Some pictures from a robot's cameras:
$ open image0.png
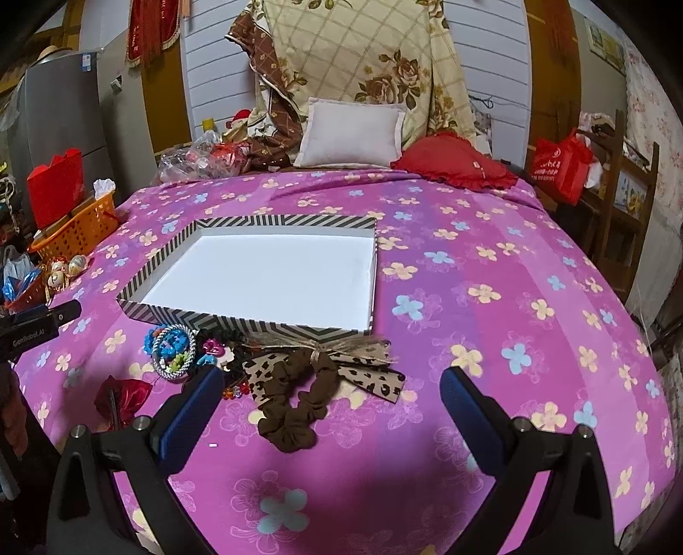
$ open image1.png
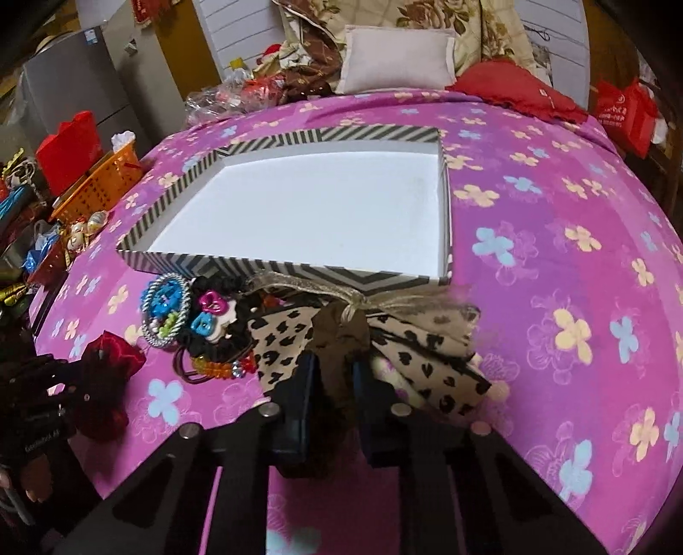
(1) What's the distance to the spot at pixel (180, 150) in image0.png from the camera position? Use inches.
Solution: Around 35.1 in.
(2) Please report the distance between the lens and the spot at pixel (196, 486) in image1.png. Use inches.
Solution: It's roughly 1.9 in from the lens.
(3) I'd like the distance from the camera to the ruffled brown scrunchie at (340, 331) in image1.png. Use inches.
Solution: Roughly 4.9 in.
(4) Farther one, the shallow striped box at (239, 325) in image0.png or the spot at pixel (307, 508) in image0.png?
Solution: It would be the shallow striped box at (239, 325) in image0.png.
